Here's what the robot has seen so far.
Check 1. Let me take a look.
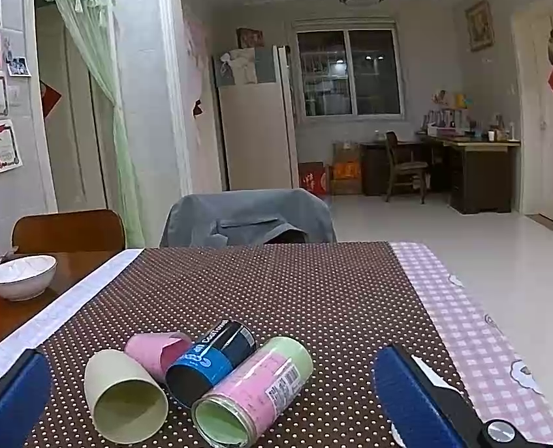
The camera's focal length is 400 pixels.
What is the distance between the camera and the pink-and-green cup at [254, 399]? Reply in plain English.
1.1 ft.
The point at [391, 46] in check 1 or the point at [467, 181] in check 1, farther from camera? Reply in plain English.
The point at [391, 46] in check 1 is deeper.
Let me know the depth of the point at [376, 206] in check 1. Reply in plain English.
Approximately 14.1 ft.
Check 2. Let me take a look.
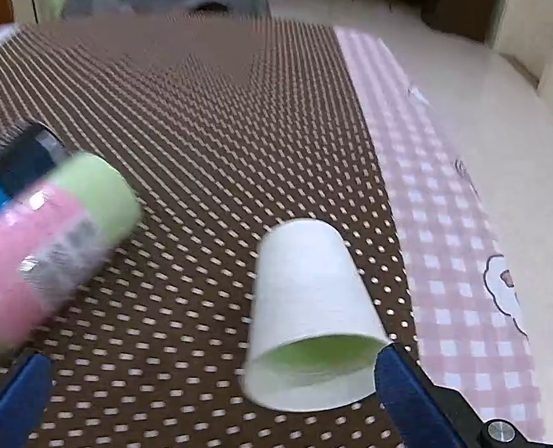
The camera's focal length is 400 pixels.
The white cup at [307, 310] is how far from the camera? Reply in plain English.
Around 0.6 ft.
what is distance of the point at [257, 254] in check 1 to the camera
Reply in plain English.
Roughly 2.9 ft from the viewpoint.
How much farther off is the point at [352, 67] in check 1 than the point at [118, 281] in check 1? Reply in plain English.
13.6 ft behind.
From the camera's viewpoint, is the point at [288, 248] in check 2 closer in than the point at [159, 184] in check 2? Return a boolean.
true
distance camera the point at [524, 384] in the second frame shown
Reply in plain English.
It's roughly 0.7 ft from the lens.
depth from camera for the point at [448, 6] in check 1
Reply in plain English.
The camera is 14.7 ft from the point at [448, 6] in check 1.
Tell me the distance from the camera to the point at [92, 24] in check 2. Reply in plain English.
Its depth is about 2.0 ft.
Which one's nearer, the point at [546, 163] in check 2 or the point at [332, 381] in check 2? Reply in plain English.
The point at [332, 381] in check 2 is closer to the camera.
